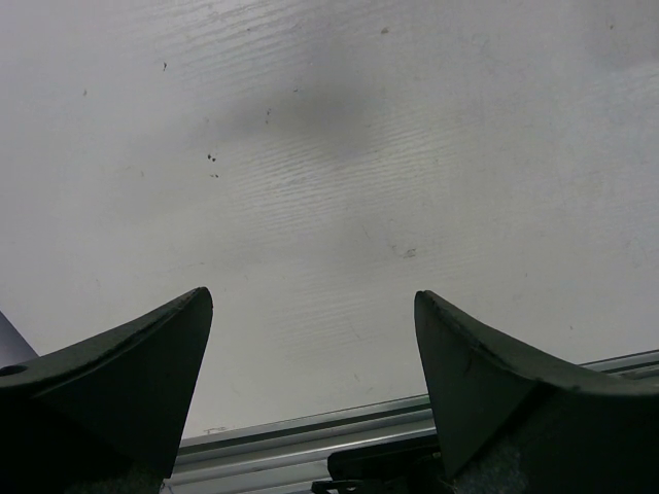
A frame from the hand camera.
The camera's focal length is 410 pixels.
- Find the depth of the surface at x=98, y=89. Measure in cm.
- 21.0 centimeters
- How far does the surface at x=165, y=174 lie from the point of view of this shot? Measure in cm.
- 23.4 centimeters
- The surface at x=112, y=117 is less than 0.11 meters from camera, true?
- no
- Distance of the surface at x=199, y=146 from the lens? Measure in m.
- 0.226 meters
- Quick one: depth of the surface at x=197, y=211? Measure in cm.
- 24.6 centimeters
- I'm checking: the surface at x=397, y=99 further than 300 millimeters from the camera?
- no
